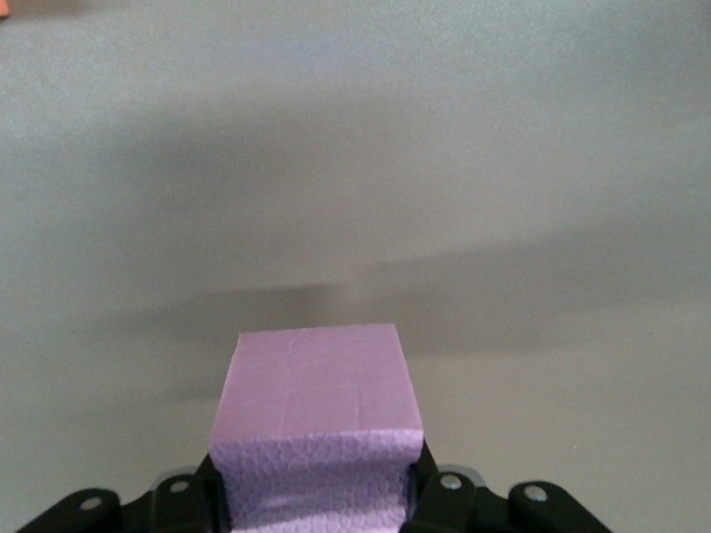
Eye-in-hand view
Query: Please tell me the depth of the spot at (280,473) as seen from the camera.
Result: 119 mm
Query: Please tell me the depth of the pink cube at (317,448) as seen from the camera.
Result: 117 mm
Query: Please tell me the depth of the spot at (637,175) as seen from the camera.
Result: 222 mm
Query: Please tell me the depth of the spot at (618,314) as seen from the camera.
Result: 255 mm
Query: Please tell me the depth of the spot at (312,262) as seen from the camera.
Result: 242 mm
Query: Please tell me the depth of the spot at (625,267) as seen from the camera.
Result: 243 mm
